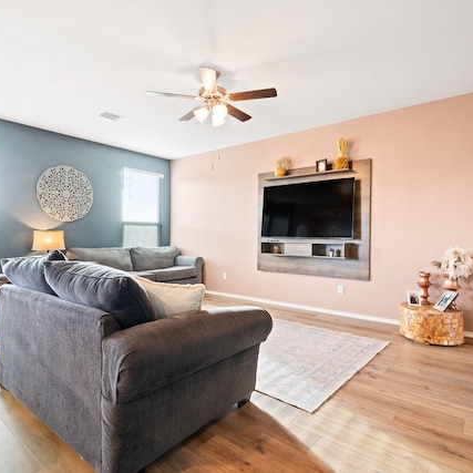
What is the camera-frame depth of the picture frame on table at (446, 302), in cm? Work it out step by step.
Edge pixels: (454, 290), (439, 311)
Actual size parallel to the image plane ≈ 26.8 cm
Apparent size = √((454 - 439)² + (311 - 290)²) = 26 px
Focal length ≈ 320 px
Depth = focal length × actual size / apparent size = 320 × 26.8 / 26 = 329.8 cm
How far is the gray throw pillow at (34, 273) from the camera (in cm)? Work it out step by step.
Edge pixels: (1, 260), (66, 260)
Actual size parallel to the image plane ≈ 39.5 cm
Apparent size = 66 - 1 = 65 px
Depth = focal length × actual size / apparent size = 320 × 39.5 / 65 = 194.5 cm
